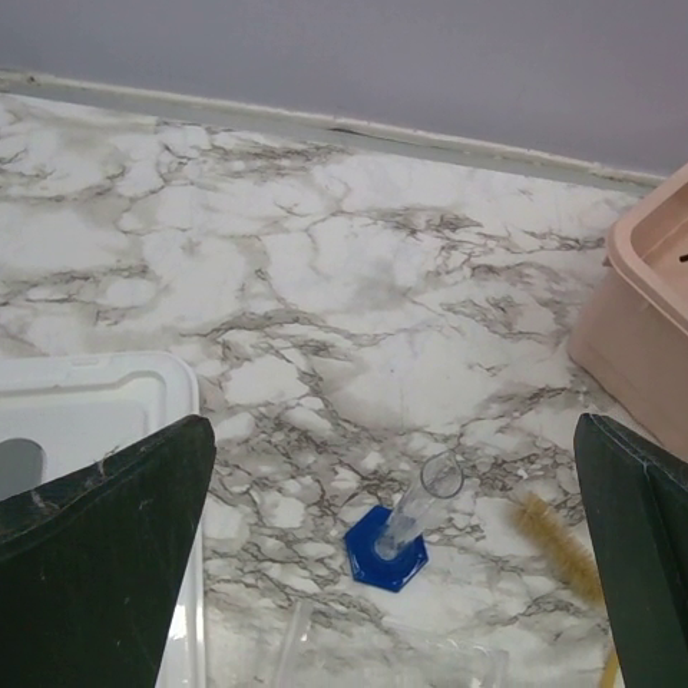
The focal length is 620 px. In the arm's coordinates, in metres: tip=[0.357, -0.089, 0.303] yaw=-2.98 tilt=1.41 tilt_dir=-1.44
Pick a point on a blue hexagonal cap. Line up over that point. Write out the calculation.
Blue hexagonal cap: at (384, 574)
Going straight down, the gripper lands at: (320, 609)
Offset right in the picture ≈ 0.040 m
Offset up in the picture ≈ 0.022 m
Picture right, in the arm's axes = (cos(yaw), sin(yaw)) = (cos(-2.98), sin(-2.98)) = (-0.987, -0.161)
Picture up, in the arm's axes = (-sin(yaw), cos(yaw)) = (0.161, -0.987)
Move = offset right × picture right + offset up × picture up = 0.040 × (-0.987, -0.161) + 0.022 × (0.161, -0.987) = (-0.036, -0.028) m
New position = tip + move = (0.357, -0.089) + (-0.036, -0.028) = (0.321, -0.117) m
Distance to move = √((-0.036)² + (-0.028)²) = 0.046 m
Lined up before moving (within 0.02 m)? 0.046 ≥ 0.02, so no
